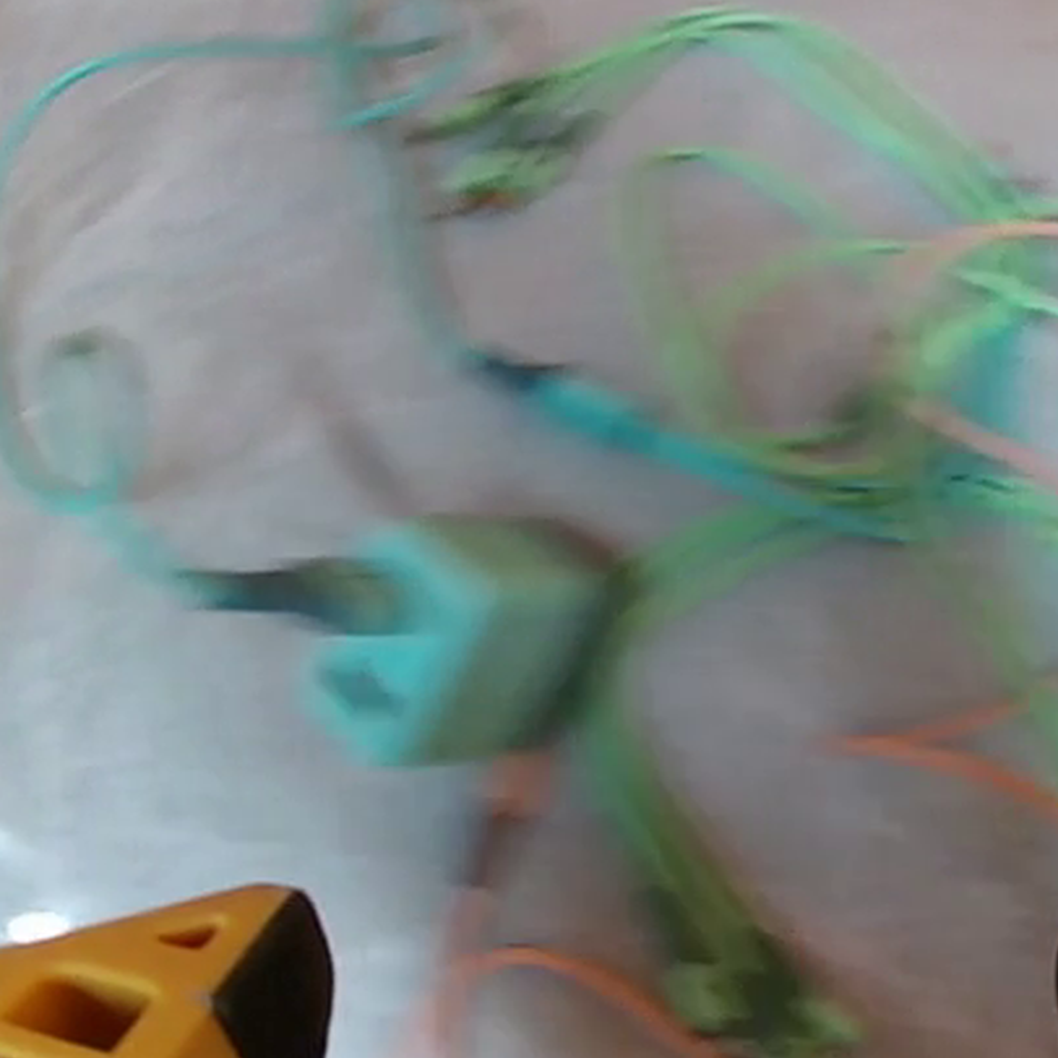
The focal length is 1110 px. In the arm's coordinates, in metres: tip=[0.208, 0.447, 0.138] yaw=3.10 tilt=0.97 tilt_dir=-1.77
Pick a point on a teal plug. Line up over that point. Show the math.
Teal plug: pixel (465, 642)
Going straight down, the gripper lands at: (562, 900)
Error right in the picture: about -0.023 m
Error up in the picture: about 0.041 m
Picture right, in the arm's axes = (cos(yaw), sin(yaw)) = (cos(3.10), sin(3.10)) = (-0.999, 0.042)
Picture up, in the arm's axes = (-sin(yaw), cos(yaw)) = (-0.042, -0.999)
Move = error right * picture right + error up * picture up = -0.023 * (-0.999, 0.042) + 0.041 * (-0.042, -0.999) = (0.021, -0.042) m
New position = tip + move = (0.208, 0.447) + (0.021, -0.042) = (0.229, 0.405) m
Length of the move = sqrt(0.021^2 + (-0.042)^2) = 0.047 m
Lined up already (within 0.02 m)? 0.047 >= 0.02, so no
